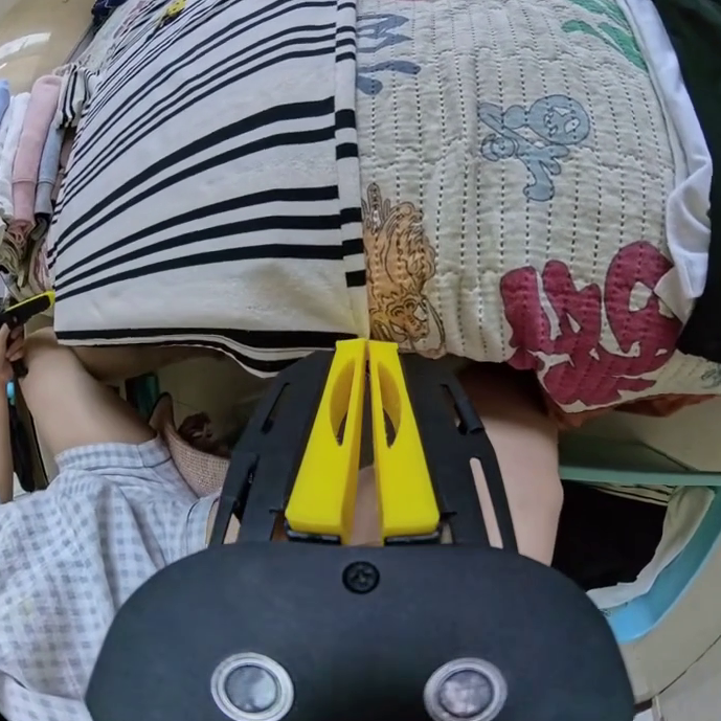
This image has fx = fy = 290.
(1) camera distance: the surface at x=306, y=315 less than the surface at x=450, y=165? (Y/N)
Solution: N.
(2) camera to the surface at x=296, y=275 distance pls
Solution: 213 mm.
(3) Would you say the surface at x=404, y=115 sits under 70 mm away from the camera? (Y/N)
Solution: N.
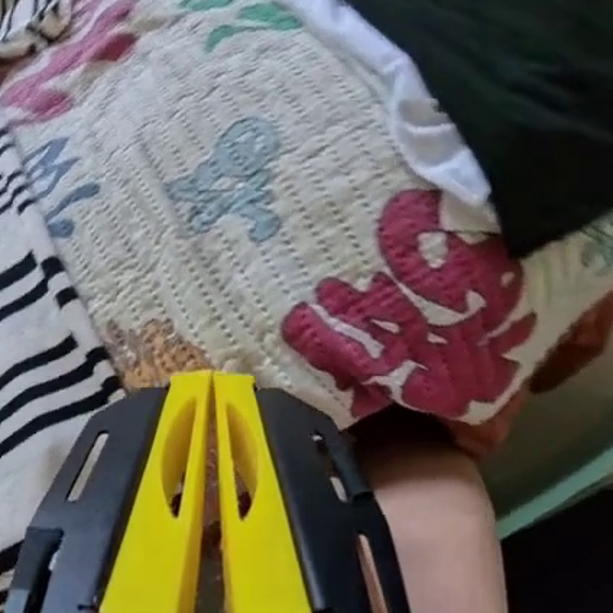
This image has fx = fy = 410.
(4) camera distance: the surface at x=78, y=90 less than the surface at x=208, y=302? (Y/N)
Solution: N.
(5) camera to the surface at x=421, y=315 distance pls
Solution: 250 mm.
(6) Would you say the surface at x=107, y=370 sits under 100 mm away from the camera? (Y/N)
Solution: N.
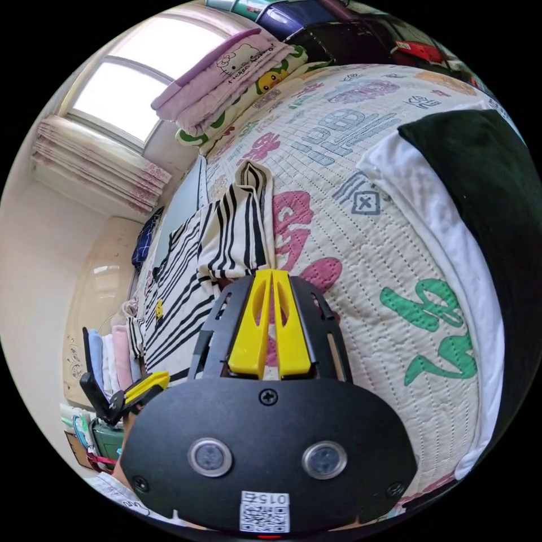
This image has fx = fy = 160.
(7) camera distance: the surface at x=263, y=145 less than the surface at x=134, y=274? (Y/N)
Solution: Y.
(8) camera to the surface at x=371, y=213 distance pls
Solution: 153 mm.
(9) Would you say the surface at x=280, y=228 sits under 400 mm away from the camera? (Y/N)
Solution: Y.
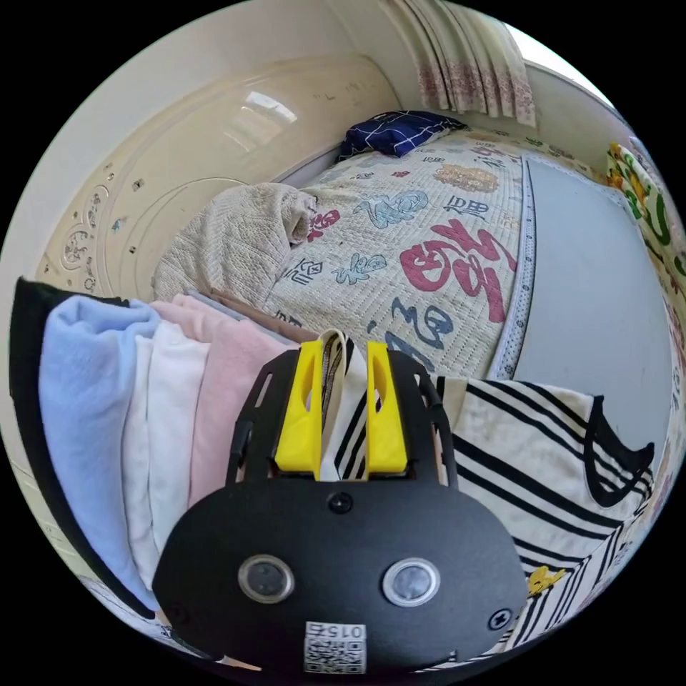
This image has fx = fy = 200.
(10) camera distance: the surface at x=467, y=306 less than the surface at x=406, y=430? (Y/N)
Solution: N.
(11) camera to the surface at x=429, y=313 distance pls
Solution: 300 mm.
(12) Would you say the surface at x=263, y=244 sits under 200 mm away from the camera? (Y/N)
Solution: N.
